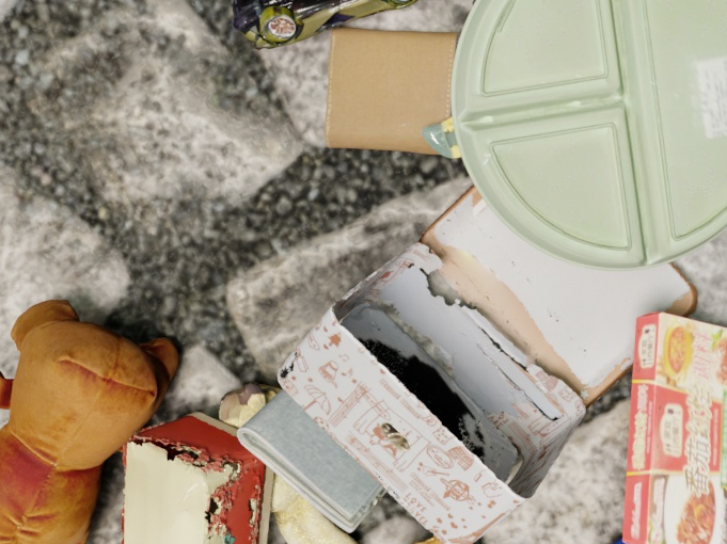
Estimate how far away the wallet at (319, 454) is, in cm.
68.7
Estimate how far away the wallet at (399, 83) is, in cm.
70.1
